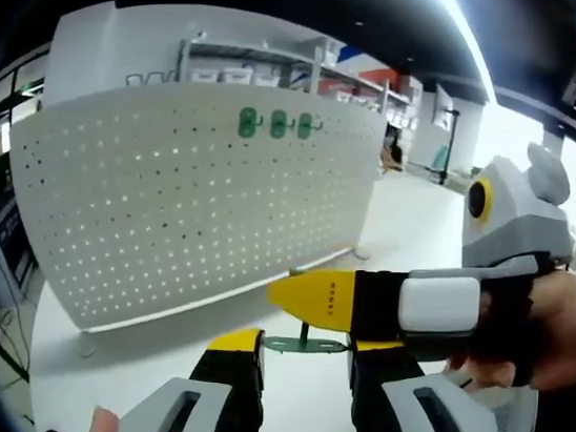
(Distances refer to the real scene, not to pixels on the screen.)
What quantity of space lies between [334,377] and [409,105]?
16.395 ft

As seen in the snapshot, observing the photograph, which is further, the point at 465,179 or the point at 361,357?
the point at 465,179

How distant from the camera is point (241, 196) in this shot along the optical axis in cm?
34.1

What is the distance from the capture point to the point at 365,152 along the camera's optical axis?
0.466m

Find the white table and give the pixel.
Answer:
[131, 362]

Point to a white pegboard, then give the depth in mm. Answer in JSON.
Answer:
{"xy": [184, 199], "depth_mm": 289}

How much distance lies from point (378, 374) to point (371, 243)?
2.039 ft

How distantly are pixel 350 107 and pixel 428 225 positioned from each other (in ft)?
2.193

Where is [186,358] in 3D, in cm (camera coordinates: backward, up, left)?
(-27.2, -22.1, 16.4)

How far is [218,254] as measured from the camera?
36.2cm

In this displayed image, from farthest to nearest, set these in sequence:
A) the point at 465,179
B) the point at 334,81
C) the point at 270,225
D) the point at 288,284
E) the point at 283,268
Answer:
the point at 334,81 → the point at 465,179 → the point at 283,268 → the point at 270,225 → the point at 288,284

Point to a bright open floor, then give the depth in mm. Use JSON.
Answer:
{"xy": [426, 220], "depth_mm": 847}

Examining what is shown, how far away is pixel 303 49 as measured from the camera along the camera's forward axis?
2411 millimetres

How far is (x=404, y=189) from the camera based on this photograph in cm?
124.6

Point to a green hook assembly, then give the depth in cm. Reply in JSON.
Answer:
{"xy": [302, 342], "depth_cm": 9.7}

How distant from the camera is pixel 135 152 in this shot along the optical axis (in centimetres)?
22.3

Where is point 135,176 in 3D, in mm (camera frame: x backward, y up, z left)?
(-234, 52, 196)

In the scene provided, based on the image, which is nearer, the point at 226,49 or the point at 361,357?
the point at 361,357

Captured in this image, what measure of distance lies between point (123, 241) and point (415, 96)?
211.50 inches

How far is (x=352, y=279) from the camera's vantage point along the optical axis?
84 mm

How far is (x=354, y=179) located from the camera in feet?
1.580
